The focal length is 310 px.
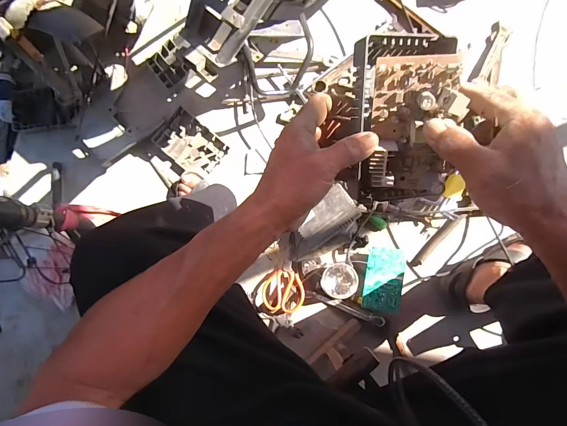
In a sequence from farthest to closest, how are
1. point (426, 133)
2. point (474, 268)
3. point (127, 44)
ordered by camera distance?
1. point (127, 44)
2. point (474, 268)
3. point (426, 133)

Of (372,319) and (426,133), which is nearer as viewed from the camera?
(426,133)

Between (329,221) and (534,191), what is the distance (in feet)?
1.721

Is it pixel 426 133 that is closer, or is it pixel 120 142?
pixel 426 133

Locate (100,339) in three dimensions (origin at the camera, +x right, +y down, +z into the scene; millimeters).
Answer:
(-158, 110, 271)

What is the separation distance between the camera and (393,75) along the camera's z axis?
282mm

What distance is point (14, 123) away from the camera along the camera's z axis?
0.991 metres

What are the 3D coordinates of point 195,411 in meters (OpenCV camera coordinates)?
(-0.095, 0.215, 0.331)

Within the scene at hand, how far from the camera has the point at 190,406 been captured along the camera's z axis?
33.1 centimetres

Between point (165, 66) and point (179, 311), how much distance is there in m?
0.856

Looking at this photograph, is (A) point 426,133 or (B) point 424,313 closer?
(A) point 426,133

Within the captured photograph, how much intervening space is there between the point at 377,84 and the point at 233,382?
35.6cm

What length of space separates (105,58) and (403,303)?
3.553 ft

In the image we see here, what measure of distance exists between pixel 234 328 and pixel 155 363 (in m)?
0.115

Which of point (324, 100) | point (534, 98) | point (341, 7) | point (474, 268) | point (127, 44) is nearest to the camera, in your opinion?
point (324, 100)

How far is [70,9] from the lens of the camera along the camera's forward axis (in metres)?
0.797

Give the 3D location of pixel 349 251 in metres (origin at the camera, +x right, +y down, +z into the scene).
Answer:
(0.165, 0.098, 0.772)

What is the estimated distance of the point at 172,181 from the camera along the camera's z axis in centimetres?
90.4

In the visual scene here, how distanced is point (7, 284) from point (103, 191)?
0.380 meters

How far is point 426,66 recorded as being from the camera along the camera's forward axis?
0.889ft

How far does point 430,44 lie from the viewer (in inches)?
11.53

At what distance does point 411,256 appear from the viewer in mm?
765

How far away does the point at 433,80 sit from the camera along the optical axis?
278 mm
